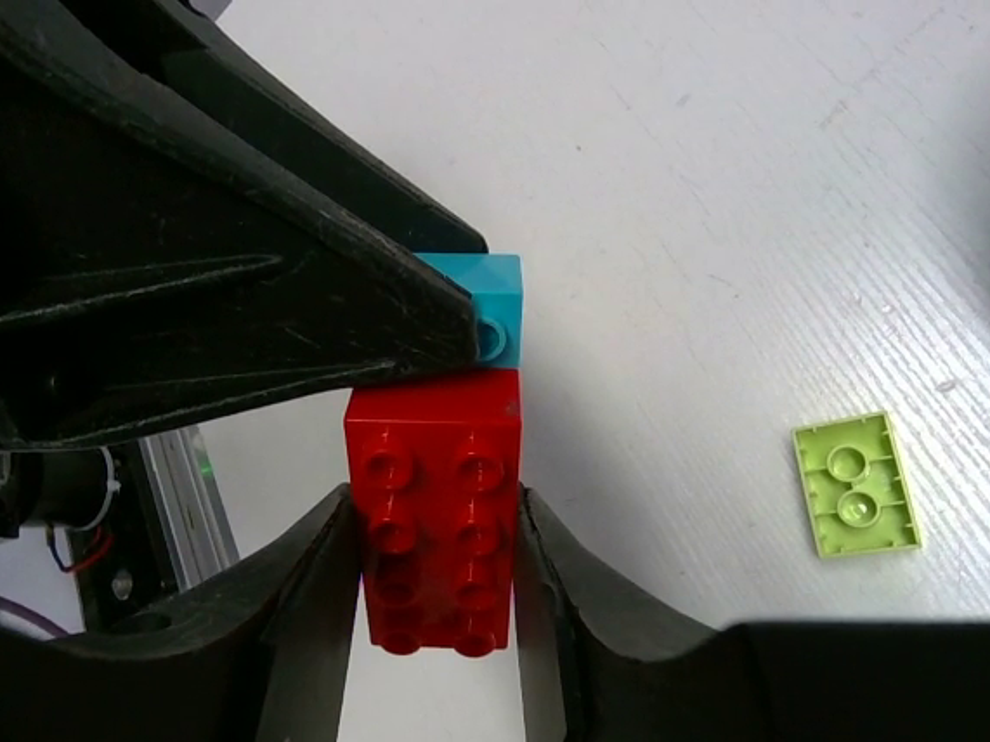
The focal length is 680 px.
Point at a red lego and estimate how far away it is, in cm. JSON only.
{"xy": [436, 446], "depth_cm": 12.2}
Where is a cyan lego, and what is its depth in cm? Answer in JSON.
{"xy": [489, 276], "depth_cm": 13.0}
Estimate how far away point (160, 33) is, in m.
0.121
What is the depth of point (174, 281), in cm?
10.9
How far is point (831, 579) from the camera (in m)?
0.253
